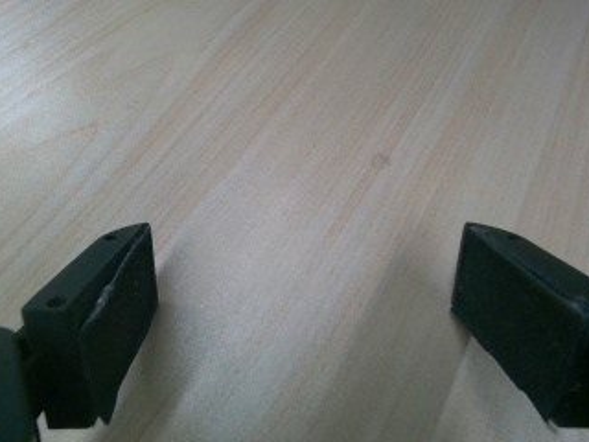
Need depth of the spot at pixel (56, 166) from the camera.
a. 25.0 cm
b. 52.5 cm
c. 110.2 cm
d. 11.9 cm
d. 11.9 cm

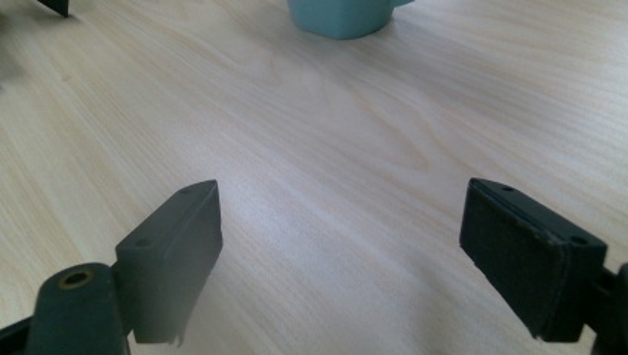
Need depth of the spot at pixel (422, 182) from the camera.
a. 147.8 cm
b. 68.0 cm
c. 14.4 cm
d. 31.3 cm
c. 14.4 cm

